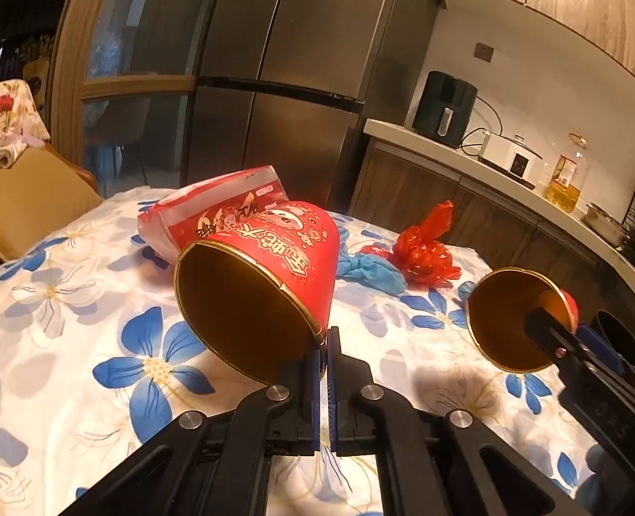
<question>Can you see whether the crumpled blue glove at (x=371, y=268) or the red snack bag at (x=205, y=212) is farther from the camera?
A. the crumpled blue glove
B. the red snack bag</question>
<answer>A</answer>
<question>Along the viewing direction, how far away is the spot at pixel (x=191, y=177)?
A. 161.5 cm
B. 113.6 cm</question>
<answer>B</answer>
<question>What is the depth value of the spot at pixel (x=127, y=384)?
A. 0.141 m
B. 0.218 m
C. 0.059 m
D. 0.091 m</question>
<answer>A</answer>
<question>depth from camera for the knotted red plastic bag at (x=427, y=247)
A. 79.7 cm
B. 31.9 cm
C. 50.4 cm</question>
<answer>B</answer>
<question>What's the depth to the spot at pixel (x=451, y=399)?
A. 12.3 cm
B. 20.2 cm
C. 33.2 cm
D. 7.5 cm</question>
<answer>B</answer>
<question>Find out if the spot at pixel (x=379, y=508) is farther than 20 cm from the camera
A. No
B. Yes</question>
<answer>A</answer>
